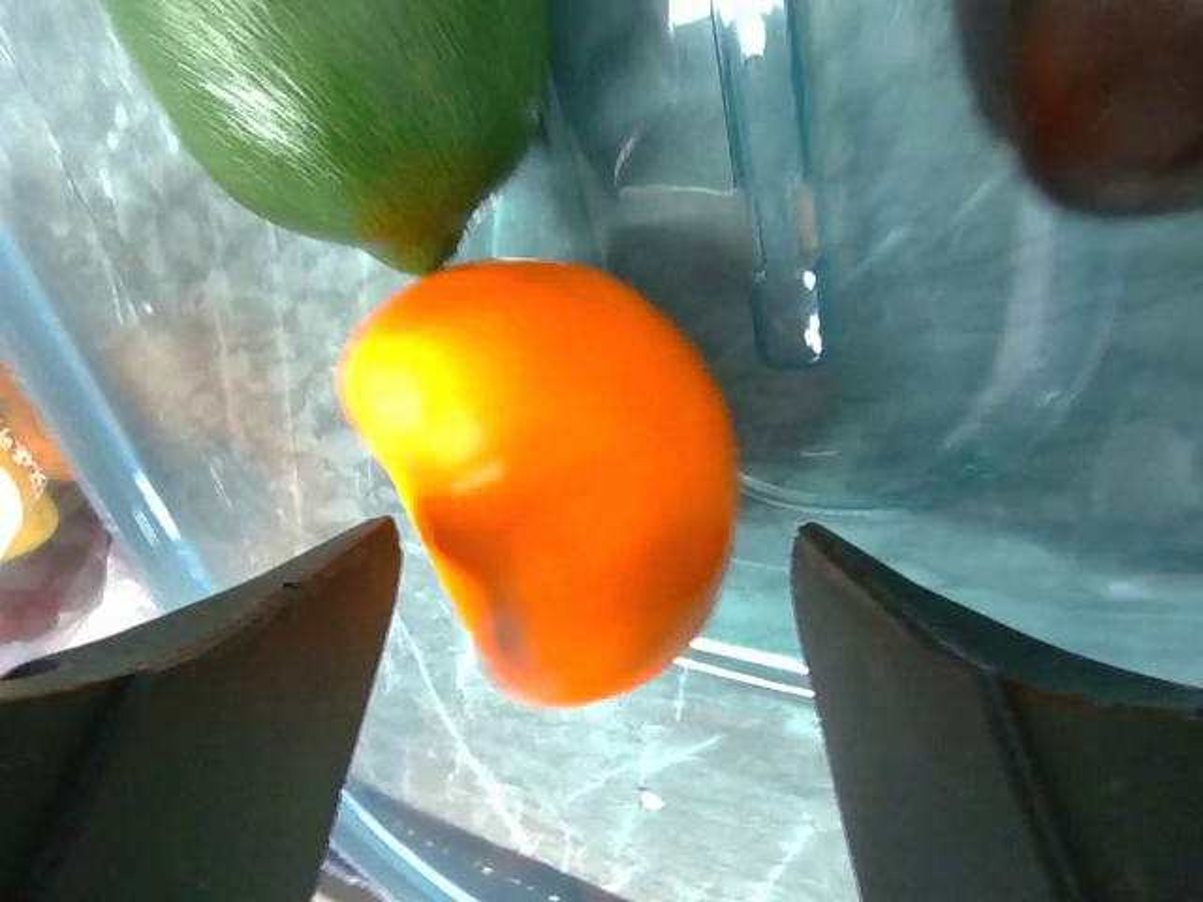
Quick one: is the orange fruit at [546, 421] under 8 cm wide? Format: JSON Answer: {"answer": true}
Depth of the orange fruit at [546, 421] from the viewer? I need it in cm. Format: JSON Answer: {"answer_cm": 10.7}
